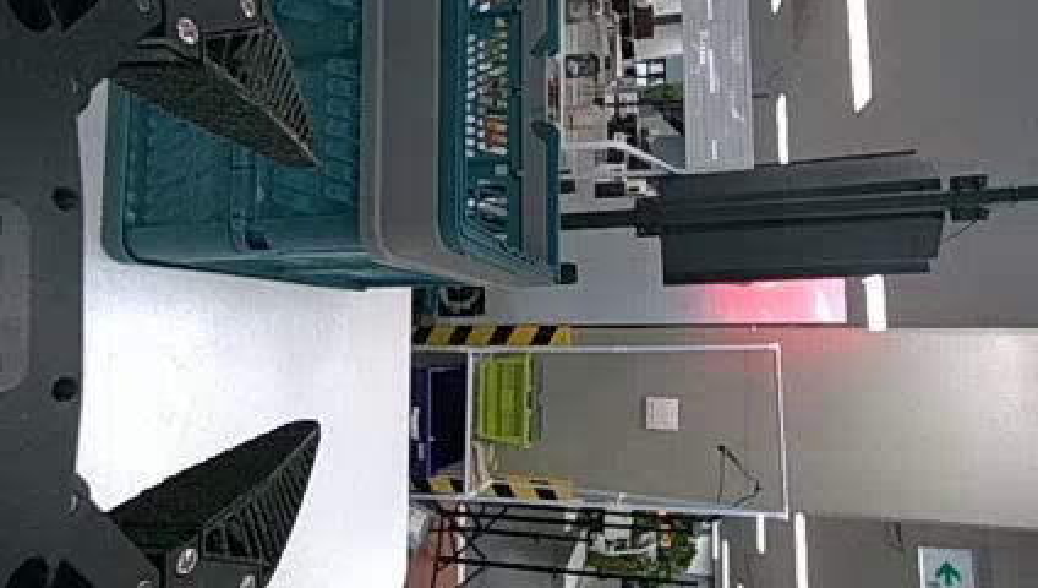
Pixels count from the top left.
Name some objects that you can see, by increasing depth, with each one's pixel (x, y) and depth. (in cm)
1. green plastic bin: [439, 162], 29.1 cm
2. teal plastic crate: [177, 194], 33.8 cm
3. green plastic bin: [505, 405], 196.3 cm

